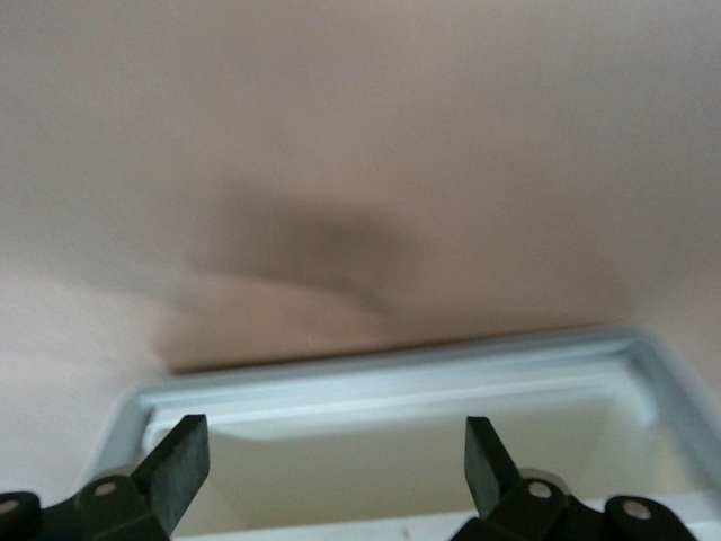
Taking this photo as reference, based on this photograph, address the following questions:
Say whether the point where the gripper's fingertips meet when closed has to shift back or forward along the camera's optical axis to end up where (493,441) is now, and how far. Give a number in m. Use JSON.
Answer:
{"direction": "back", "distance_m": 0.036}

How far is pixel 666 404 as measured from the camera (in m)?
0.199

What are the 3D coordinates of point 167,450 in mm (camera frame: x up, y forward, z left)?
(-51, 126, 57)

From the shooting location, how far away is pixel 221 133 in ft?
0.526

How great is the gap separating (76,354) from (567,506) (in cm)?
25.1

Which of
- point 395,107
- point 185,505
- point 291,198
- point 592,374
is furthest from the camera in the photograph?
point 592,374

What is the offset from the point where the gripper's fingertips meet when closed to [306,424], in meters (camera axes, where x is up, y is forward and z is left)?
(-0.019, 0.075, 0.021)

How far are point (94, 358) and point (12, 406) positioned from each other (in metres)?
0.084

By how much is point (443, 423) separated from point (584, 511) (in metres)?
0.145

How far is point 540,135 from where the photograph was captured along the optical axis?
0.160 metres

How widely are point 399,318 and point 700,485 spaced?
14.5cm

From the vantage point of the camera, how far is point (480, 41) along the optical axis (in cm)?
14.0

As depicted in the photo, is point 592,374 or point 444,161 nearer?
point 444,161

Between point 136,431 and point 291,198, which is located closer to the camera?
point 291,198

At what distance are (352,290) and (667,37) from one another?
15.0cm

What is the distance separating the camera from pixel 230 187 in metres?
0.175

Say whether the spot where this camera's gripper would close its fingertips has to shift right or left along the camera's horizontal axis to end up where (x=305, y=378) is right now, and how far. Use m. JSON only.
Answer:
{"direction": "left", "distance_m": 0.021}

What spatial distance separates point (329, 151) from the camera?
16.5 centimetres

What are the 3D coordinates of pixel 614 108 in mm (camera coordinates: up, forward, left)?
(59, 154, -89)

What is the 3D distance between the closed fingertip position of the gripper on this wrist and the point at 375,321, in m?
0.072

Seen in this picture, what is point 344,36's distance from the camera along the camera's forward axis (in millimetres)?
140

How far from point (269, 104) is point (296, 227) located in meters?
0.052

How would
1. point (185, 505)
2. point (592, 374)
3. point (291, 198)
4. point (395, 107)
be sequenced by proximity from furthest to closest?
point (592, 374), point (291, 198), point (395, 107), point (185, 505)

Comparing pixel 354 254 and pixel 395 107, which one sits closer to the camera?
pixel 395 107

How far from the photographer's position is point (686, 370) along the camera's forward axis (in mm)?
248

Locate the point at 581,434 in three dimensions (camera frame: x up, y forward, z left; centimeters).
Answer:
(-9.5, 25.9, -13.0)

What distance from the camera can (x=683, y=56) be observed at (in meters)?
0.143
